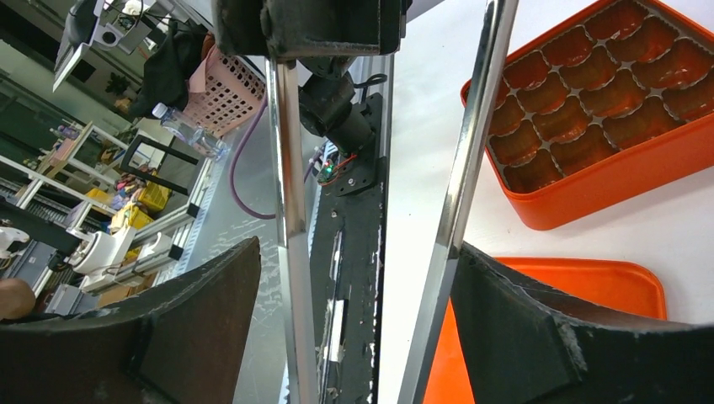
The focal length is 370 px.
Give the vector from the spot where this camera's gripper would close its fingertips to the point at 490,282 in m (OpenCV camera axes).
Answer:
(0.038, 0.005, -0.051)

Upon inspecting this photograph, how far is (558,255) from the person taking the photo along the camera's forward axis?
314mm

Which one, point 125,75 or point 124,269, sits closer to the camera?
point 124,269

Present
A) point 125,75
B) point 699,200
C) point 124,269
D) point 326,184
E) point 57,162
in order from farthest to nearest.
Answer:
point 125,75, point 57,162, point 124,269, point 326,184, point 699,200

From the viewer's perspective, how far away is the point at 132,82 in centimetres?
456.5

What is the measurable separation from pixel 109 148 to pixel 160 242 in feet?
14.100

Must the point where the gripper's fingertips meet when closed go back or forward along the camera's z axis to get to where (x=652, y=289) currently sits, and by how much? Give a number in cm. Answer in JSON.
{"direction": "forward", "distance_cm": 11.0}

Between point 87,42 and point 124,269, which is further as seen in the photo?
point 124,269

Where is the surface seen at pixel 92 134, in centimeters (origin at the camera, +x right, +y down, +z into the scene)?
(-305.1, -80.0, 418.4)

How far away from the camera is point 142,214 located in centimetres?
348.6

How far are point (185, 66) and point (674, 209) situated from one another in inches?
35.12

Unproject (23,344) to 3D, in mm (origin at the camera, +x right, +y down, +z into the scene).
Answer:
(-41, 18, 45)

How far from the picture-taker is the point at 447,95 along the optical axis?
51.7 cm

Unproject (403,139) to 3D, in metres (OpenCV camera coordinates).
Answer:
(0.070, -0.093, 0.527)

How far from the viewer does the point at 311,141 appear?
26.68 inches

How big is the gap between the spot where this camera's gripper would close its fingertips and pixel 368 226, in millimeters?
323

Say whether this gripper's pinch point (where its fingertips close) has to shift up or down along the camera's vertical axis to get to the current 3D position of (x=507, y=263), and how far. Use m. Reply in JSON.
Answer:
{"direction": "down", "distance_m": 0.039}

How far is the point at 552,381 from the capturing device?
0.068 m

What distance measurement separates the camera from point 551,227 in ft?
1.074

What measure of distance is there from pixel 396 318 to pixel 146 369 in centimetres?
33.5

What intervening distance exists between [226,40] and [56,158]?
15.854 ft

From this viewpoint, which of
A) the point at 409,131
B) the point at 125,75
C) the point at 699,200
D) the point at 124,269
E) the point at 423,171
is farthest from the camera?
the point at 125,75

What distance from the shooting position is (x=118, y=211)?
11.559 ft

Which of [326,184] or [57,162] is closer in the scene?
[326,184]

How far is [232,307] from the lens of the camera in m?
0.114

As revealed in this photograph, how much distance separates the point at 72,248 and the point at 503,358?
3.516ft

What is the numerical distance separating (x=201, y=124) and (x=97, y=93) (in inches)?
177.30
